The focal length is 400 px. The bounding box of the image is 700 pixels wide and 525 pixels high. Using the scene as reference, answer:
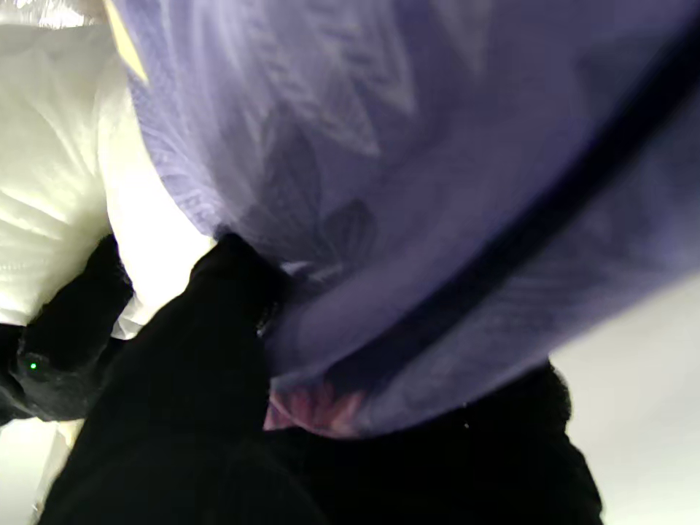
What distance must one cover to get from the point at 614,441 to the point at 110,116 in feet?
1.445

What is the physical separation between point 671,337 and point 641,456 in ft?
0.354

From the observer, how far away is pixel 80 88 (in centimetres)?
14.3

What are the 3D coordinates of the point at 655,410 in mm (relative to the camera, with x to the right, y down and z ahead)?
(267, 129, 340)

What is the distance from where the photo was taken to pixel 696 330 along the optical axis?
1.128 feet

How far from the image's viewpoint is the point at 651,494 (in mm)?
323

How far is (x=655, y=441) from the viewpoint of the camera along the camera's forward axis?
0.332m

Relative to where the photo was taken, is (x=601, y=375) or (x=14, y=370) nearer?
(x=14, y=370)

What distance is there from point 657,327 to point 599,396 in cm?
8.4

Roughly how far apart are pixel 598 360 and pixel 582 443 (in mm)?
81

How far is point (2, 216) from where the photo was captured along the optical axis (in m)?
0.143

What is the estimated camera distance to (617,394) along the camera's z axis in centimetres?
36.5

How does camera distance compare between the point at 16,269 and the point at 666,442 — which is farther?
the point at 666,442

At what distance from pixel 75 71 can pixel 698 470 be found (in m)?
0.475

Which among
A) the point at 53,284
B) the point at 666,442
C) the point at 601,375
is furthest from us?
the point at 601,375

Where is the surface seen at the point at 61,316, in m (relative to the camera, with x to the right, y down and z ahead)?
(-0.117, 0.022, 0.160)

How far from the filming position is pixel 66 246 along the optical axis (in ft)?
0.526

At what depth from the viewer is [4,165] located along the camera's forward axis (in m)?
0.139

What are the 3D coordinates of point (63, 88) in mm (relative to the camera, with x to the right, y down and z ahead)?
(-102, -62, 143)

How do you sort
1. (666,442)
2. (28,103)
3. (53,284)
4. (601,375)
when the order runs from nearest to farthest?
(28,103)
(53,284)
(666,442)
(601,375)

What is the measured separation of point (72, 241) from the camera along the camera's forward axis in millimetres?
161

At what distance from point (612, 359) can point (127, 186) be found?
0.427 meters
